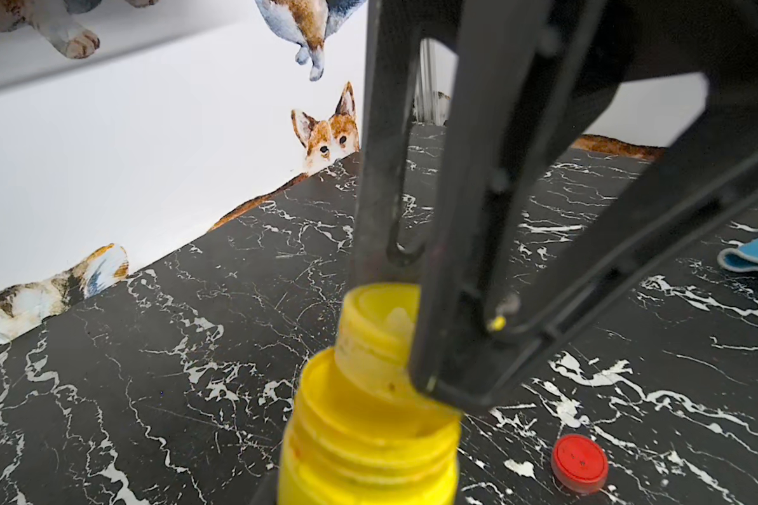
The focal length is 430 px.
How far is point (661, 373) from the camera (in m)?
0.34
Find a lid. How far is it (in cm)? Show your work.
Pixel: (579, 459)
Opposite edges: (571, 489), (588, 438)
Size in the image = √((588 − 571)² + (489 − 438)²) = 54 px
Physical size ≈ 3.5 cm
Depth = focal length × physical size / size in the image = 430 × 3.5 / 54 = 27.9 cm
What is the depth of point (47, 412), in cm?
39.7
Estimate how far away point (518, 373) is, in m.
0.06
